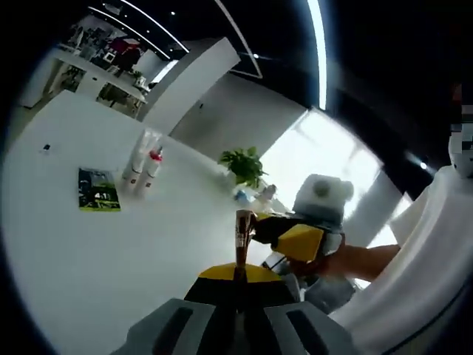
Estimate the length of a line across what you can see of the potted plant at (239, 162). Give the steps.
Actual size ≈ 29.7 cm
Opposite edges: (235, 149), (247, 185)
Size in pixels = √((247 - 235)² + (185 - 149)²) = 38 px
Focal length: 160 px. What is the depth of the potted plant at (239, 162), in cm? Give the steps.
Depth = focal length × actual size / size in pixels = 160 × 29.7 / 38 = 125.1 cm
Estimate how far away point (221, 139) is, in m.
2.877
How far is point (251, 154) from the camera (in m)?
1.228
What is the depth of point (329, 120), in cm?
228.5
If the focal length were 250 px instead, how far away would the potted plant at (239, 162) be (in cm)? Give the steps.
Depth = focal length × actual size / size in pixels = 250 × 29.7 / 38 = 195.4 cm
